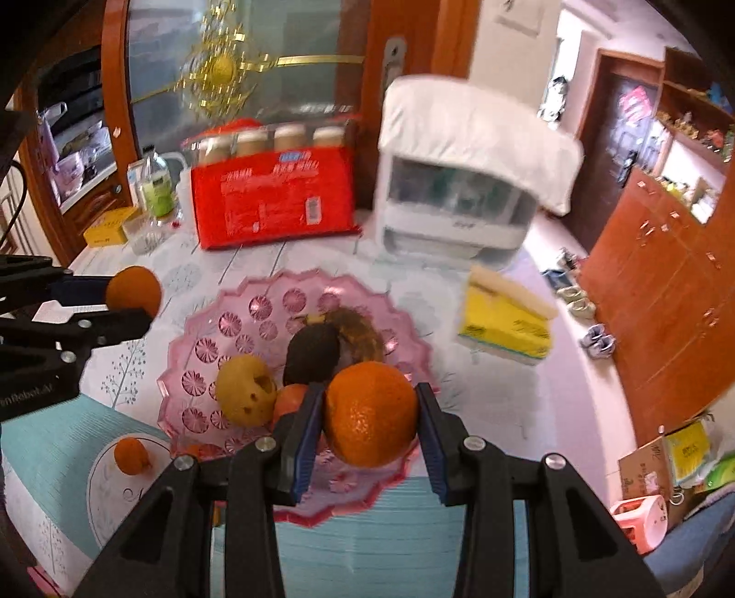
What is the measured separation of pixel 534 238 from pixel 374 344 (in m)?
2.452

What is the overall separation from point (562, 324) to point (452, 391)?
271 millimetres

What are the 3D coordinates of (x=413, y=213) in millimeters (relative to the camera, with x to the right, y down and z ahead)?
(63, -145, 374)

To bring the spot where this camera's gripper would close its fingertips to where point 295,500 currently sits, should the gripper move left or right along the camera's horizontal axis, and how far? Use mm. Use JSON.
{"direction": "left", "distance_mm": 21}

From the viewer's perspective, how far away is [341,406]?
10.3cm

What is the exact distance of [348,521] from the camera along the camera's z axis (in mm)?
219

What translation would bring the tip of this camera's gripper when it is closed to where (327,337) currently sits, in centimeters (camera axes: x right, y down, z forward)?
(-4.4, -1.4, 16.3)

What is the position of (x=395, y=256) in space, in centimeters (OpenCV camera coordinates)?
(4.6, -10.0, 46.0)

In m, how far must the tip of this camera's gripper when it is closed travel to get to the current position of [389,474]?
0.114

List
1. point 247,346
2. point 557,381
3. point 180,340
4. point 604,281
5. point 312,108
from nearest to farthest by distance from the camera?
point 180,340 → point 247,346 → point 557,381 → point 312,108 → point 604,281

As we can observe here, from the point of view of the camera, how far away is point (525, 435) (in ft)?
0.935

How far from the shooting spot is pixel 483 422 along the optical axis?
0.975ft

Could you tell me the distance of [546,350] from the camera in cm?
32.3

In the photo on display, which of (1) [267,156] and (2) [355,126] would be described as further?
(2) [355,126]

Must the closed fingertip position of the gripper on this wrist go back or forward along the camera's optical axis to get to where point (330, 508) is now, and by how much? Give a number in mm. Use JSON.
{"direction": "forward", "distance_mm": 46}

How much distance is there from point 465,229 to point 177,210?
0.622 metres

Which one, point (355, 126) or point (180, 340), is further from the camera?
point (355, 126)

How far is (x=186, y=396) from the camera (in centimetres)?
23.4

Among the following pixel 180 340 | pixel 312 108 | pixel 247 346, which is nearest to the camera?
pixel 180 340

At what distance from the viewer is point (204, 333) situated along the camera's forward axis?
27.9cm

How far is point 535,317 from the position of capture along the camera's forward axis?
33.6 centimetres

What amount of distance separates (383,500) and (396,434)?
0.641 ft

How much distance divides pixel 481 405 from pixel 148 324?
34.1 centimetres

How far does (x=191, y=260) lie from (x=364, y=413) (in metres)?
0.488

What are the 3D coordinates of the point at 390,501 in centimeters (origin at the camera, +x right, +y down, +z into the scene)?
(2.2, 18.4, 23.6)

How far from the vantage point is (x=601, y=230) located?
185.7 centimetres
